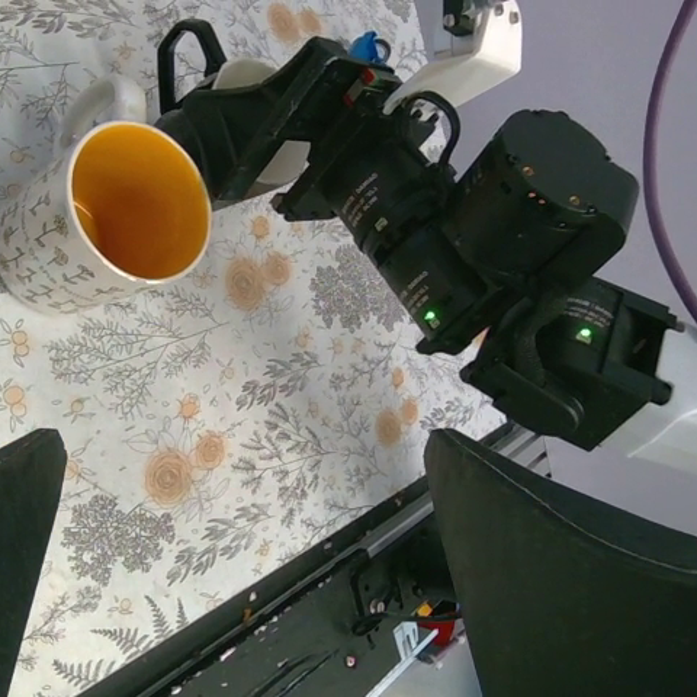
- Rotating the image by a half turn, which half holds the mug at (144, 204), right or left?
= right
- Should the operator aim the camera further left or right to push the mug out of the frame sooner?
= right
